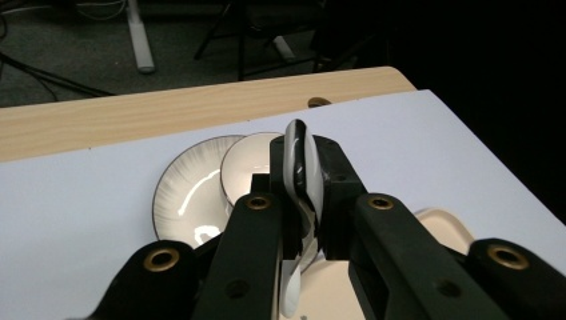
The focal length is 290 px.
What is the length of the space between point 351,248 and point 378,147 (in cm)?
38.8

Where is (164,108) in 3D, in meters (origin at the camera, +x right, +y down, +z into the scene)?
(-0.172, -0.075, 0.421)

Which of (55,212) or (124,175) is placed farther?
(124,175)

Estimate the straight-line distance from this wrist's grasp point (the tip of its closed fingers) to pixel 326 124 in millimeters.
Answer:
350

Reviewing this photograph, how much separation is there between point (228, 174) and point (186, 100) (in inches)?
8.66

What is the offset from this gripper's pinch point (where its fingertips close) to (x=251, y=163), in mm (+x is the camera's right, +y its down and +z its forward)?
(-38, 8, 201)

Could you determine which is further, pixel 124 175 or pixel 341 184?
pixel 124 175

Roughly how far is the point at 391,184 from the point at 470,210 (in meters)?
0.12

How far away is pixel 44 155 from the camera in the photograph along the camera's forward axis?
1.099 ft

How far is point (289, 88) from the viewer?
519 millimetres

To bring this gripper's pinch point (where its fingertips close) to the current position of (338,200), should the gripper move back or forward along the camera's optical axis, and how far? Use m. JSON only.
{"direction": "back", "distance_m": 0.023}

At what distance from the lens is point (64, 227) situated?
0.912 feet

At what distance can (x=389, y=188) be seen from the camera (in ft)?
1.32

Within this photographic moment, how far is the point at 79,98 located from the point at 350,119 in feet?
3.71

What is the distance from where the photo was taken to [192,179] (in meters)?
0.33

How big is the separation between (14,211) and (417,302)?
1.184ft

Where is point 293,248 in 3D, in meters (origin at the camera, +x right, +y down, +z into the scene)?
(0.003, 0.028, 0.091)

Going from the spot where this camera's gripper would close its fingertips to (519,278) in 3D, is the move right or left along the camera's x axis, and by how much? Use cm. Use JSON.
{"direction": "right", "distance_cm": 4.0}

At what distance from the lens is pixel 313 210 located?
0.09 m

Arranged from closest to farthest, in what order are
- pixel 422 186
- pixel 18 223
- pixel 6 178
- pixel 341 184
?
pixel 341 184 < pixel 18 223 < pixel 6 178 < pixel 422 186

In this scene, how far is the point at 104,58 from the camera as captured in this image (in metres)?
1.29

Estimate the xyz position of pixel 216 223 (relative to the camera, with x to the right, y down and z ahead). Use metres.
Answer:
(-0.071, 0.068, 0.310)

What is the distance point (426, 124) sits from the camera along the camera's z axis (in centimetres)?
51.5

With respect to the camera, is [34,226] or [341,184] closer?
[341,184]

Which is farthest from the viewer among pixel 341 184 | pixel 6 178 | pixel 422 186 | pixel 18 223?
pixel 422 186

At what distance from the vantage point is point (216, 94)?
1.530 ft

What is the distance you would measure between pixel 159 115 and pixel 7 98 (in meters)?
1.08
